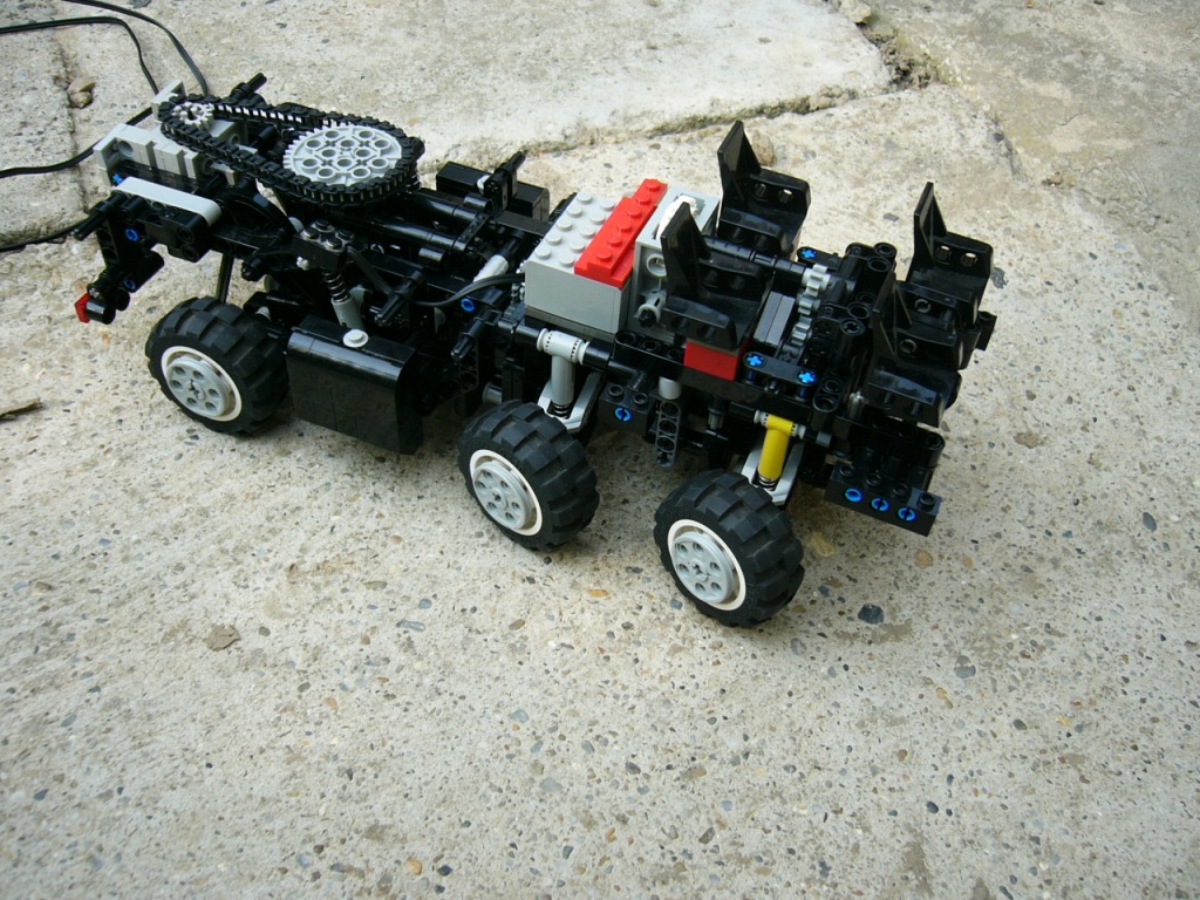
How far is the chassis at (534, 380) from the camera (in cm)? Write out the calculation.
Edges: (97, 150), (949, 409)
Physical span ≈ 30.0 cm
Span in the image = √((949 - 97)² + (409 - 150)²) = 890 px
Focal length ≈ 1210 px
Distance from the camera = focal length · physical span / span in the image = 1210 · 30.0 / 890 = 40.8 cm
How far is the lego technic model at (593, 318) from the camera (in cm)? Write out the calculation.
Edges: (103, 174), (946, 445)
Physical span ≈ 29.8 cm
Span in the image = √((946 - 103)² + (445 - 174)²) = 885 px
Distance from the camera = focal length · physical span / span in the image = 1210 · 29.8 / 885 = 40.7 cm
